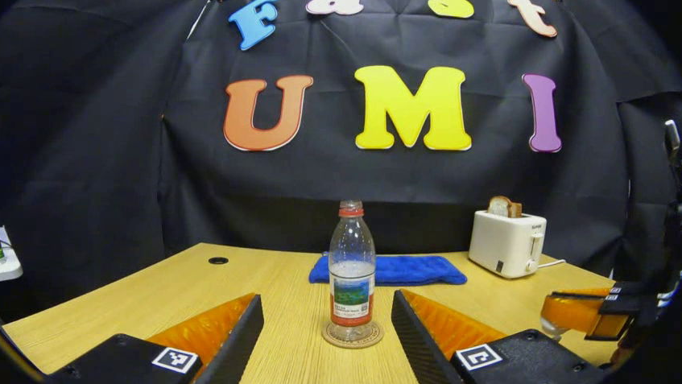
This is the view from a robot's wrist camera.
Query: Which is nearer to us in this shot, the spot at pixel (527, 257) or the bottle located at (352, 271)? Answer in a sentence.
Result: Between the spot at pixel (527, 257) and the bottle located at (352, 271), the lens is nearest to the bottle located at (352, 271).
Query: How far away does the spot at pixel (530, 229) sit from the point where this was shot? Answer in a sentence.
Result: The spot at pixel (530, 229) is at a depth of 43.1 cm.
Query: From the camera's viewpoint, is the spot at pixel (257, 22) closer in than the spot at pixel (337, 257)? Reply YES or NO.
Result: NO
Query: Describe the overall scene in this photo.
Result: A light wooden table stands in front of a black cloth backdrop decorated with colourful letters. On the table are a clear bottle on a round mat, a folded blue cloth and a toaster with bread in it. Gripper fingers with black and orange parts reach in from the bottom of the view.
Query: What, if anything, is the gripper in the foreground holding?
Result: Nothing
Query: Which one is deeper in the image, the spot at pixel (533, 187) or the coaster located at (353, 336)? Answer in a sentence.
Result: Of the two, the coaster located at (353, 336) and the spot at pixel (533, 187), the farther is the spot at pixel (533, 187).
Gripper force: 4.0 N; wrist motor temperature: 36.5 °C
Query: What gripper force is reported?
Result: 4.0 N
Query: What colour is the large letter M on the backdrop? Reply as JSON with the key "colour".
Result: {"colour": "yellow"}
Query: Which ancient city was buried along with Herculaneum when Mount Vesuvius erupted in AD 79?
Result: Pompeii was buried along with Herculaneum.
